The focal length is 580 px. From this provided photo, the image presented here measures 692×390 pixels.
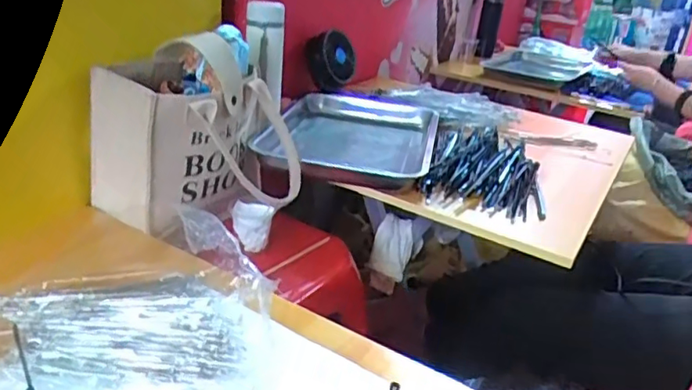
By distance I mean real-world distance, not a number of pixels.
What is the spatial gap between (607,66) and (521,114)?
45.0cm

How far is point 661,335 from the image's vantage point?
0.828 meters

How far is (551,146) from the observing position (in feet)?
3.278

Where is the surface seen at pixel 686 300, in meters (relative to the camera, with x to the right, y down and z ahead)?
(0.480, 0.149, 0.814)

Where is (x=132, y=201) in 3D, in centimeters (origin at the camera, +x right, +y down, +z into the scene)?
(-27.8, 0.9, 75.3)

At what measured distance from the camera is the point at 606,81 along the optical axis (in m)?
1.356

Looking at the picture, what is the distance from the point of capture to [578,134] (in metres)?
1.064

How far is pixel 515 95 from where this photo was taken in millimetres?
1360

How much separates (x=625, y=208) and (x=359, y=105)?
551 mm

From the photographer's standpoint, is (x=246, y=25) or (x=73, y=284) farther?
(x=246, y=25)

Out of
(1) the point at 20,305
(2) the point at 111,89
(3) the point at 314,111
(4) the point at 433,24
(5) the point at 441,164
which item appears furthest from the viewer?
(4) the point at 433,24

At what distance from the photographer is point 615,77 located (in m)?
1.350

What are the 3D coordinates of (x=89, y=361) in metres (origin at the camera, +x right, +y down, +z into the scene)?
(-0.233, 0.151, 0.524)

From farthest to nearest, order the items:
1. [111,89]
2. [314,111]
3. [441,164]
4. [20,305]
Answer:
[314,111] → [441,164] → [111,89] → [20,305]

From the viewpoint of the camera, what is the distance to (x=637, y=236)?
1.118 meters

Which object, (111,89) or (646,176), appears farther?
(646,176)

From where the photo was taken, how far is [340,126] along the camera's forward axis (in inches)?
40.44

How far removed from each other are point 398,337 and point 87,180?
569mm

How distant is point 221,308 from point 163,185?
0.219 meters

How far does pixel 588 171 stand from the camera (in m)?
0.938

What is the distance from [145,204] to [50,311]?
0.646 feet

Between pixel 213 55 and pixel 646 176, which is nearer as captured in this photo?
pixel 213 55

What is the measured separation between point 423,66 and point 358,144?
56.9cm
